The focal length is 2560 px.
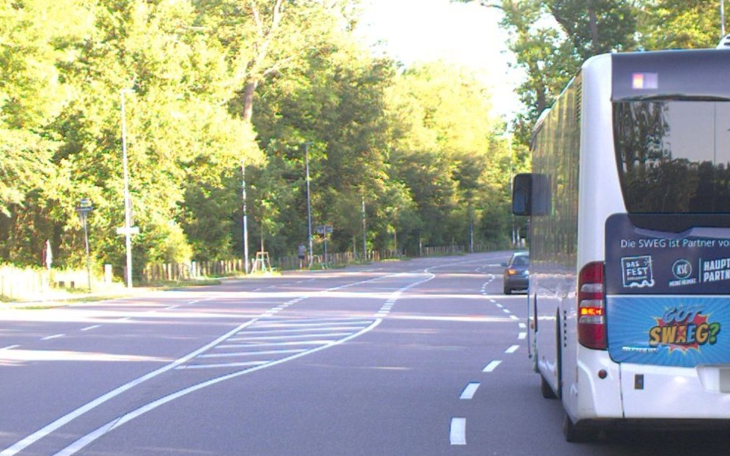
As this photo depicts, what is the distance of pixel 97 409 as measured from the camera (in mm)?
24776

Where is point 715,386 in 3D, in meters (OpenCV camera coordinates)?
(2.25, 1.01, 16.52)

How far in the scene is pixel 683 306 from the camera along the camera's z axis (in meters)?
16.5

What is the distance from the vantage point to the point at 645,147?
649 inches

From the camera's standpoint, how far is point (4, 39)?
7870cm

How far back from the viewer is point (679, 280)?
16538 mm

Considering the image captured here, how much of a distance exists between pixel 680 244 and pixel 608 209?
1.67 feet

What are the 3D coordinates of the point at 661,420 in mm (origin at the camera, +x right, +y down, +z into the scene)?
(1907, 1234, 16530)

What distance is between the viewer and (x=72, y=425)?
2248 cm

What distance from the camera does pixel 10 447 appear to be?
65.1 feet

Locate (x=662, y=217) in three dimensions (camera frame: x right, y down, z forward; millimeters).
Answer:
(1903, -64, 16505)

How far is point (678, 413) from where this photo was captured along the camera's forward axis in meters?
16.5

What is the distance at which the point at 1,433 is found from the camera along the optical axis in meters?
21.5
